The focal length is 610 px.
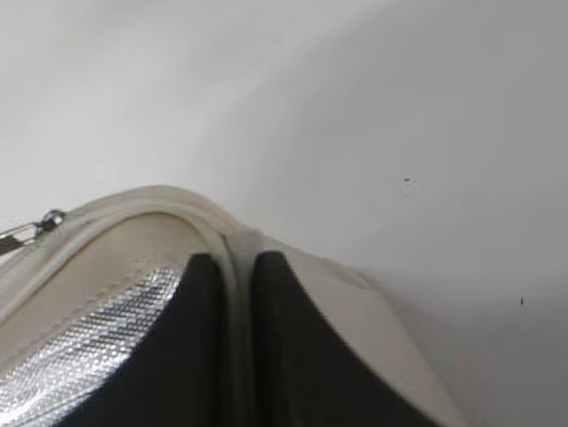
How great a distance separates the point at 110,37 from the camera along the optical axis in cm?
29.2

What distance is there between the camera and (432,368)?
207mm

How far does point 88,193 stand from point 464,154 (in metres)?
0.17

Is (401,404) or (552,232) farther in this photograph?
(552,232)

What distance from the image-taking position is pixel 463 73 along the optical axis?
0.21 meters

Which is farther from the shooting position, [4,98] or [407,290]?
[4,98]

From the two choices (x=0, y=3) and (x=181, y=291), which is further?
(x=0, y=3)

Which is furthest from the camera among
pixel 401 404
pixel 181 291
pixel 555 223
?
pixel 555 223

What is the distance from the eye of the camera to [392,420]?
6.9 cm

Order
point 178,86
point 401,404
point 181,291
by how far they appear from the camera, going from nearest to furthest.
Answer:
point 401,404 < point 181,291 < point 178,86

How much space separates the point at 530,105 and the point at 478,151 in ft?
0.07

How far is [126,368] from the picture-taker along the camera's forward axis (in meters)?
0.08

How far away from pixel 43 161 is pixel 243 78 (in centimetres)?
11.6

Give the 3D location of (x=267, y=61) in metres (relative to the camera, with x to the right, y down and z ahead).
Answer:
(-0.007, -0.063, 0.250)

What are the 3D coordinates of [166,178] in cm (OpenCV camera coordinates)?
(-5.2, -1.5, 26.3)

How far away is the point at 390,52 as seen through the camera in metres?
0.23

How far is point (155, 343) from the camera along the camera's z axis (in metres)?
0.09

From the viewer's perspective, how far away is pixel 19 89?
1.032 ft

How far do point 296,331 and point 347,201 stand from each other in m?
0.14

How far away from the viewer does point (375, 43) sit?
230mm

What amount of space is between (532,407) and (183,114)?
0.564 feet

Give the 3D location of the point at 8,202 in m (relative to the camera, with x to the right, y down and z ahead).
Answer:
(-0.141, -0.006, 0.304)

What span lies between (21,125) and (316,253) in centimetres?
18.0
